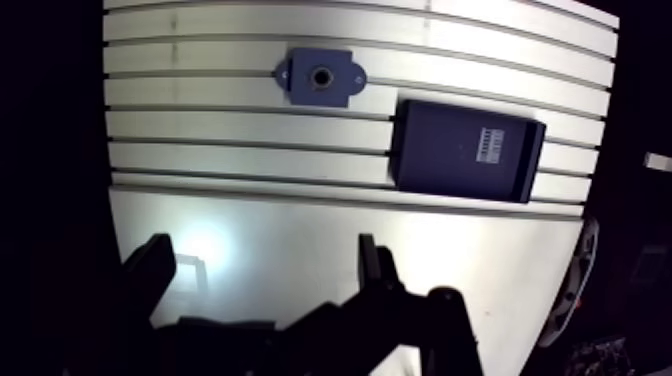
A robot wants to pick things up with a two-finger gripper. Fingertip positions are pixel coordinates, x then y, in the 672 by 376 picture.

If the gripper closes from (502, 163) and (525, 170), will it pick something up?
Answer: No

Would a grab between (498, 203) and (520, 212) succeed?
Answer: No

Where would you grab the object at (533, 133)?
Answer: [[505, 186], [541, 166]]

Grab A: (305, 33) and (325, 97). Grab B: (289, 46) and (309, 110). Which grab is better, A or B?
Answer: B

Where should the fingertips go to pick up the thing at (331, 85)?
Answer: [[318, 110], [323, 43]]

